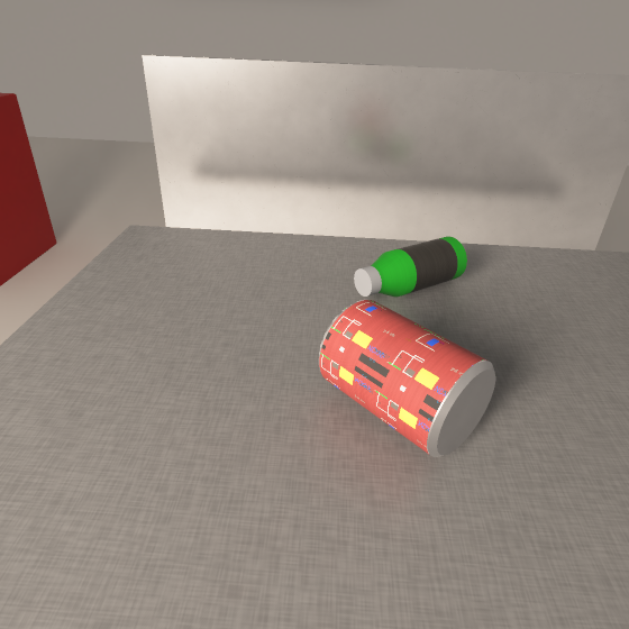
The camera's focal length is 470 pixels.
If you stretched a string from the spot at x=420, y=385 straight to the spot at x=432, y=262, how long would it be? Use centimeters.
23.8 cm
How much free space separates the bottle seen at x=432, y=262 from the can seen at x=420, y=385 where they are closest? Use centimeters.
8.7 cm
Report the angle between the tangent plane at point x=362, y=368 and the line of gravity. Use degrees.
23°
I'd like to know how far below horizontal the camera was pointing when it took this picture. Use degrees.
32°
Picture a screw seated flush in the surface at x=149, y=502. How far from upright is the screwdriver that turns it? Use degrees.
0°
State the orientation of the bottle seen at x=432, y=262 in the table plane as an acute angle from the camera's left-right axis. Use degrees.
32°
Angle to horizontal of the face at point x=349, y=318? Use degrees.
26°
